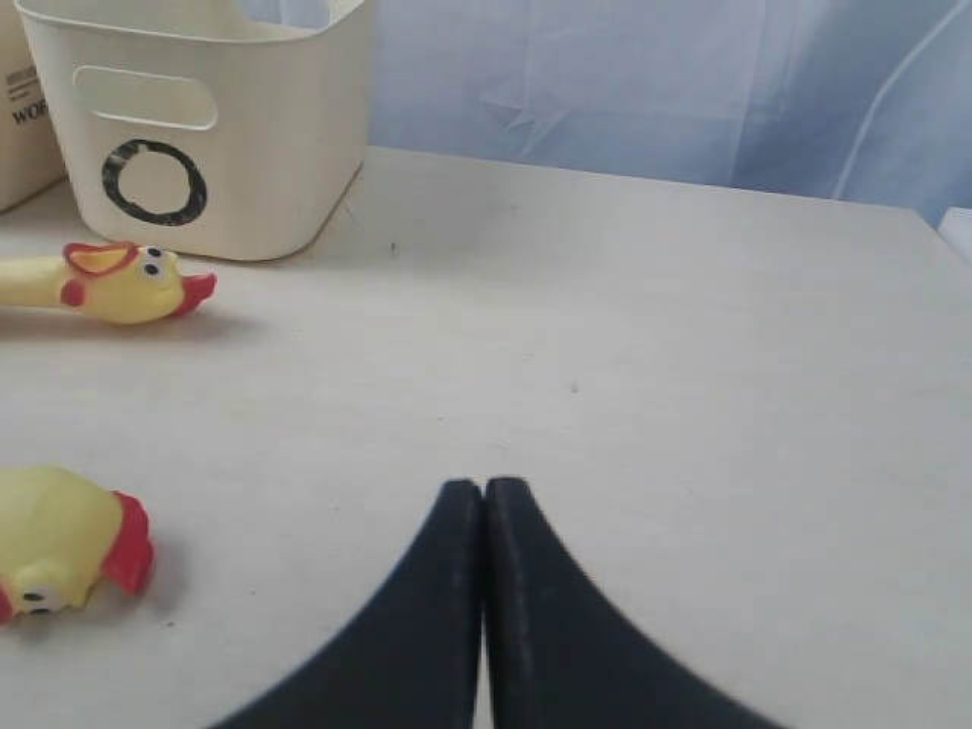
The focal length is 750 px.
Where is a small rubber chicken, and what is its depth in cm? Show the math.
Location: (113, 281)
Opposite edges: (107, 245), (107, 321)
Apparent span = 321 - 245 = 76 px
Physical span ~ 4.1 cm
Distance from the camera = focal length * physical span / apparent span = 750 * 4.1 / 76 = 40.5 cm
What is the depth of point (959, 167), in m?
0.760
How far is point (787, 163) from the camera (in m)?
0.773
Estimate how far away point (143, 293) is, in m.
0.401
